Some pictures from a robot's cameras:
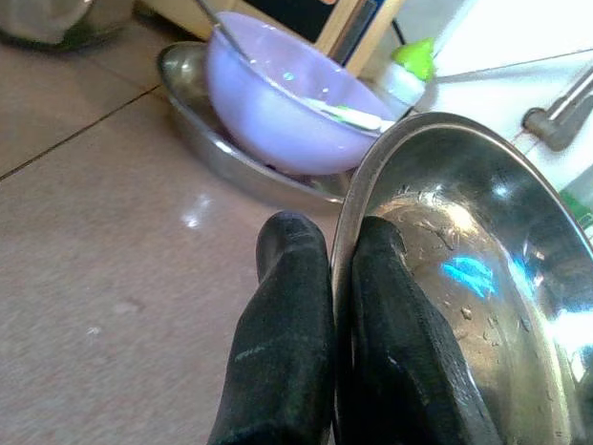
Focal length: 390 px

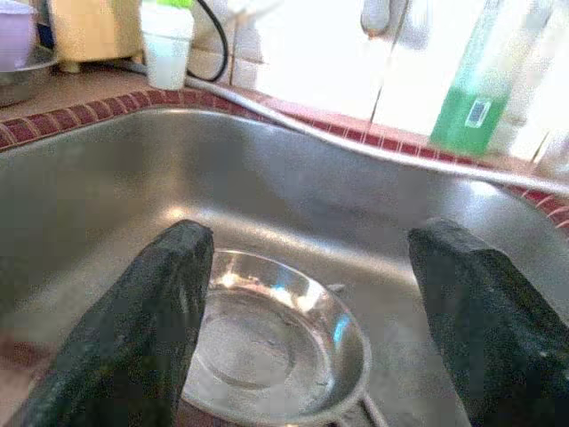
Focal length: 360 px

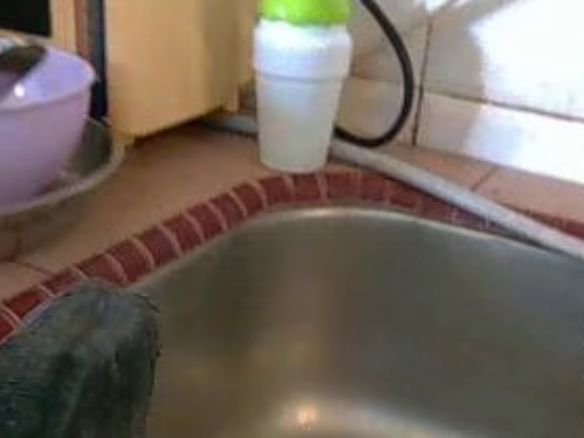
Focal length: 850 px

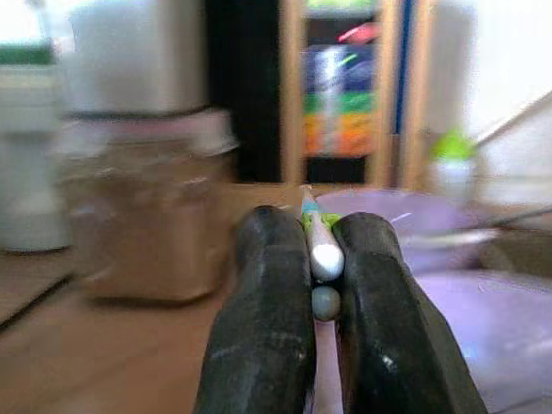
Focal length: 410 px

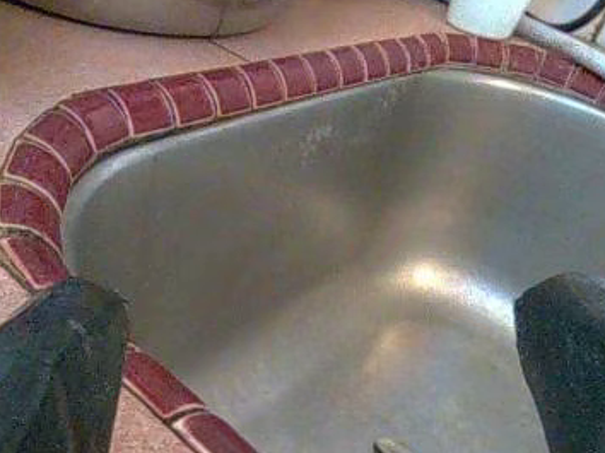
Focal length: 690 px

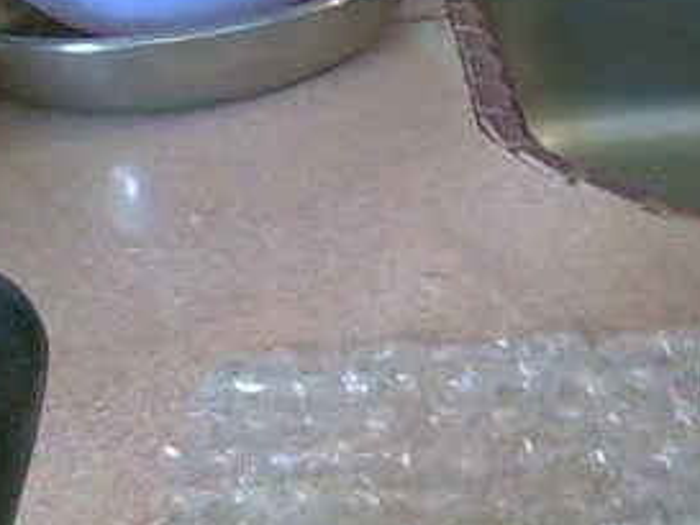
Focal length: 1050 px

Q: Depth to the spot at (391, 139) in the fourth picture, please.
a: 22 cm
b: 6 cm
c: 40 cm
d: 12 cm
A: c
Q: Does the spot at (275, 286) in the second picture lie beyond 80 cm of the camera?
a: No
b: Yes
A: a
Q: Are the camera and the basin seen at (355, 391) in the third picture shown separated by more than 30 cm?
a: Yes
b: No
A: a
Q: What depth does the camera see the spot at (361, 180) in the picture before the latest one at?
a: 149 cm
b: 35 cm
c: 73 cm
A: b
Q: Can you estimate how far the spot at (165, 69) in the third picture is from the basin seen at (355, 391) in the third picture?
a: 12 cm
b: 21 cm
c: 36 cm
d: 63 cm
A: b
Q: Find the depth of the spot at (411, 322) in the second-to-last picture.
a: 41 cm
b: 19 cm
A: a
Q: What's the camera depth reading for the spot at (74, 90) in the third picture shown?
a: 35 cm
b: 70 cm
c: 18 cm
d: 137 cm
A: a
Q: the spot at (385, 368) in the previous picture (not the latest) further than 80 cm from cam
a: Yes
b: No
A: b
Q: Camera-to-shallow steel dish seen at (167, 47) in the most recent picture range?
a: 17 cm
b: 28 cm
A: b
